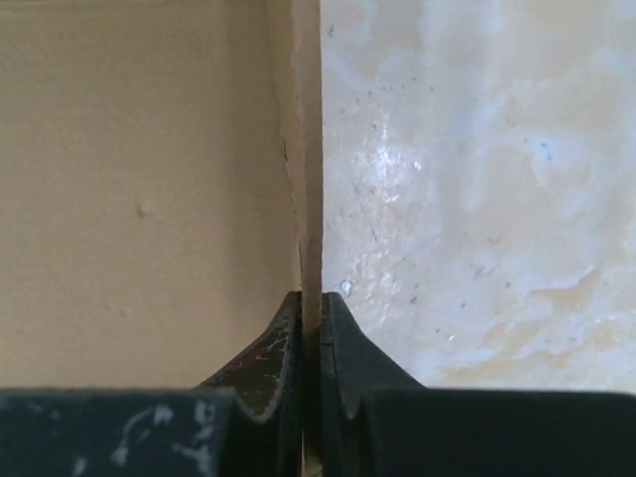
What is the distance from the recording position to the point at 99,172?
6.15 inches

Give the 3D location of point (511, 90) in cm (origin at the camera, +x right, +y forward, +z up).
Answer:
(6.3, 16.3, 4.9)

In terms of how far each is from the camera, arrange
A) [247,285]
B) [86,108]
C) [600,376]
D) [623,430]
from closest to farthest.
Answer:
[623,430]
[86,108]
[247,285]
[600,376]

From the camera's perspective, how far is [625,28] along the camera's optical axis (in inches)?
6.34

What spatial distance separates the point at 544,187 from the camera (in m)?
0.17

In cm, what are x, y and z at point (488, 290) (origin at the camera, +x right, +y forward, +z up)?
(6.3, 18.3, -1.9)

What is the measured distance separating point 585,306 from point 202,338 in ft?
0.47

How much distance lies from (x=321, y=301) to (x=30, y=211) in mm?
98

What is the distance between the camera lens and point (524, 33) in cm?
15.8

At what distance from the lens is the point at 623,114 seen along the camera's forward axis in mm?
169

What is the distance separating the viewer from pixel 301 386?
79 millimetres

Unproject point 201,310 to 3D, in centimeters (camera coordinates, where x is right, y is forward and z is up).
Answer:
(-4.0, 17.4, -2.5)

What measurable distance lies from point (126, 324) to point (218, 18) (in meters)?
0.10

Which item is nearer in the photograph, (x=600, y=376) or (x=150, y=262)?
(x=150, y=262)

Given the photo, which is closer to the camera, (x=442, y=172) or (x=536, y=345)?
(x=442, y=172)

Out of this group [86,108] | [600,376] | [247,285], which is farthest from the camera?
[600,376]

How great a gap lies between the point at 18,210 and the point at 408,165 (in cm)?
12.5

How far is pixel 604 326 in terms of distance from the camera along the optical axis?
0.635ft

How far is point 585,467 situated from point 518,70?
155mm

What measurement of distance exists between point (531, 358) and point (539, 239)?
4.9cm

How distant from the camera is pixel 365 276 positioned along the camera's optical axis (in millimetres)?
177

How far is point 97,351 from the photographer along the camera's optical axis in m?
0.17

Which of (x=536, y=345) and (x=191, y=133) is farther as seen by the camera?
(x=536, y=345)
